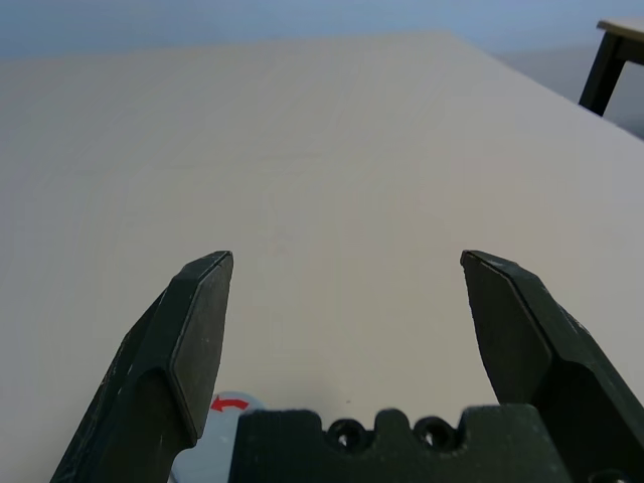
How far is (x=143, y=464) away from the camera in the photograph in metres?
0.073

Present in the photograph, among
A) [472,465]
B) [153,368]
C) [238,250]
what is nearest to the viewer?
[472,465]

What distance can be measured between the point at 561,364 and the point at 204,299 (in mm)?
80

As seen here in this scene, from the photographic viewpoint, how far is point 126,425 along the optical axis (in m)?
0.068

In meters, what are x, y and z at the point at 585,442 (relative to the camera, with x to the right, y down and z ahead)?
(0.051, 0.038, 0.074)

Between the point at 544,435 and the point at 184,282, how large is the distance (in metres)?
0.080

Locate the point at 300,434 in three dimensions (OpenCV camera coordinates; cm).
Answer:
(-0.2, 2.9, 6.0)

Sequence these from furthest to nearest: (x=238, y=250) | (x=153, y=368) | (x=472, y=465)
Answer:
(x=238, y=250), (x=153, y=368), (x=472, y=465)

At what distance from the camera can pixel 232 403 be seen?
197 millimetres

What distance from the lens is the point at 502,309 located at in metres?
0.099

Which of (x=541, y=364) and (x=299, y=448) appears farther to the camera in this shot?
(x=541, y=364)

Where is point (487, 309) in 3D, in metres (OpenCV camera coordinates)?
(0.047, 0.019, 0.108)

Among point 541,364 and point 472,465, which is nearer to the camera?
point 472,465

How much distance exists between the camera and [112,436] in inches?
2.55

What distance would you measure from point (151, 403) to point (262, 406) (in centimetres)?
13.1

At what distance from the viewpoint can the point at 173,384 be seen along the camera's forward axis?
7.9cm

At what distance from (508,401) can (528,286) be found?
2.8cm

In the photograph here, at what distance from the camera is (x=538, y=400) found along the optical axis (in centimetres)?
8.3

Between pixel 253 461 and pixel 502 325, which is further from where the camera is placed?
pixel 502 325

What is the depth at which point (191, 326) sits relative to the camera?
0.090m

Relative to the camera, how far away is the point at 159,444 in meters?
0.080

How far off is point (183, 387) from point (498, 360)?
3.00 inches

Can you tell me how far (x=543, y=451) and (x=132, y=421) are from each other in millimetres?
67
